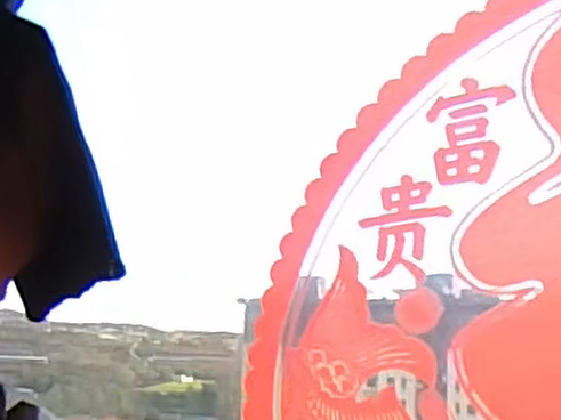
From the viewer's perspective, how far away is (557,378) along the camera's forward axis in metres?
0.29

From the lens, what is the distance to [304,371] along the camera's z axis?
327 mm

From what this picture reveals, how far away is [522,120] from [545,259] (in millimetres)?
49

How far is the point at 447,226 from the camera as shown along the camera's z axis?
0.31 m

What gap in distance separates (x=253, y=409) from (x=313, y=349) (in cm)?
3.7

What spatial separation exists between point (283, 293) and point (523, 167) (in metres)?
0.10

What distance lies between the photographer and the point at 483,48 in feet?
1.05

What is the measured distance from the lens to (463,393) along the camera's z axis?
0.30m

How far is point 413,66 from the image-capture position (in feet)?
1.09

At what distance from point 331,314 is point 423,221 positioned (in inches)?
1.92

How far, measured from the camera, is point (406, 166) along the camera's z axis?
1.067 ft

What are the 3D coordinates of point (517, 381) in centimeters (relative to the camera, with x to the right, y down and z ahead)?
(7.9, 6.0, 29.4)

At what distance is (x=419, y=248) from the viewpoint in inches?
12.46

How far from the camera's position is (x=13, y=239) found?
1.272 feet

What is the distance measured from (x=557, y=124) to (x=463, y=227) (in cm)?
4.5

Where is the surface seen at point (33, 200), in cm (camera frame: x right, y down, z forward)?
(-12.4, -0.5, 40.2)

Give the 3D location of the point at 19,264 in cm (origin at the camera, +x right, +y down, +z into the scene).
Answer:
(-12.8, 2.6, 39.1)
